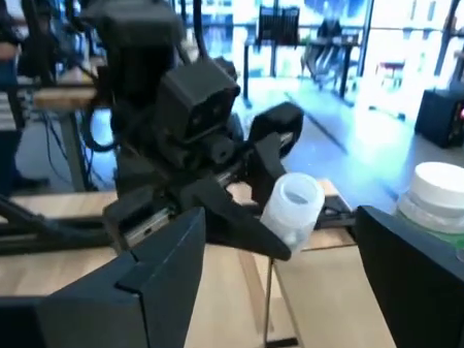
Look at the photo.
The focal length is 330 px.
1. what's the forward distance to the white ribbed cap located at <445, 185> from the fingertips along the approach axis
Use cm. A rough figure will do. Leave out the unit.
14
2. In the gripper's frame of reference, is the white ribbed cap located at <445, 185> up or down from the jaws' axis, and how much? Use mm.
down 48
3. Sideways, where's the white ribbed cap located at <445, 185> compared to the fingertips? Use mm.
right 134
